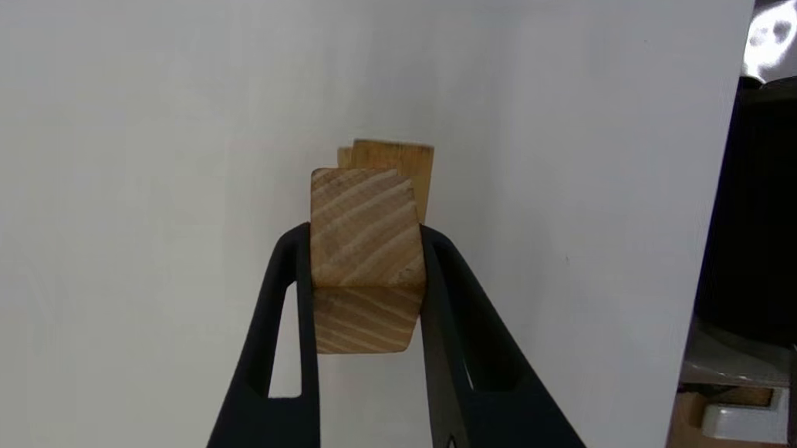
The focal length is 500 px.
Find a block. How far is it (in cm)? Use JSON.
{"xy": [366, 241], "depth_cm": 10.9}
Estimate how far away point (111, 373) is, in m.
0.24
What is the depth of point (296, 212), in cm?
23.0
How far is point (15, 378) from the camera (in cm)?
24.6
